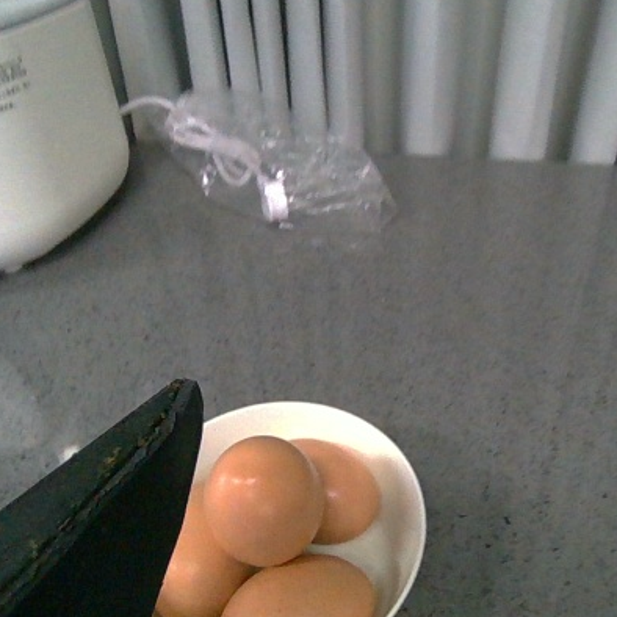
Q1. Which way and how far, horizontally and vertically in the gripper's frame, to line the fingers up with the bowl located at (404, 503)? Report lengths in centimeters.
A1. Left: 0.3 cm, down: 14.6 cm

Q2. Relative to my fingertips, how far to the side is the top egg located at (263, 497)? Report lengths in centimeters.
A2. Left: 5.3 cm

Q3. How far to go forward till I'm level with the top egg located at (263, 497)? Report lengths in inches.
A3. 2.7 in

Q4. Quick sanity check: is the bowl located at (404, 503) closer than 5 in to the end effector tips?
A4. No

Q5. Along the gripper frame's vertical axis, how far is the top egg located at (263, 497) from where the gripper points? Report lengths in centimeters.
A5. Down: 10.9 cm

